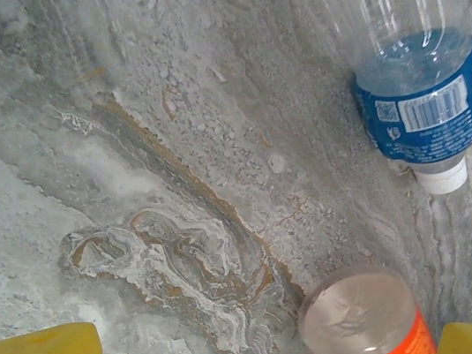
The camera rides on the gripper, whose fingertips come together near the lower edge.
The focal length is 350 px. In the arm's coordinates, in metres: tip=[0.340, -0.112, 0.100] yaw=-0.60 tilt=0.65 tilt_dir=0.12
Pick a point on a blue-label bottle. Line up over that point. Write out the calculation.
Blue-label bottle: pixel (418, 98)
Going straight down, the gripper lands at: (181, 281)
Gap right in the image ≈ 0.097 m
Gap up in the image ≈ 0.085 m
Image right, in the arm's axes = (cos(yaw), sin(yaw)) = (cos(-0.60), sin(-0.60)) = (0.825, -0.565)
Image up, in the arm's axes = (-sin(yaw), cos(yaw)) = (0.565, 0.825)
Move = gap right · image right + gap up · image up = 0.097 · (0.825, -0.565) + 0.085 · (0.565, 0.825) = (0.128, 0.015) m
Goal = tip + move = (0.340, -0.112) + (0.128, 0.015) = (0.468, -0.097) m
Distance to move = √(0.128² + 0.015²) = 0.129 m
Lined up before the move (within 0.02 m)? 0.129 ≥ 0.02, so no
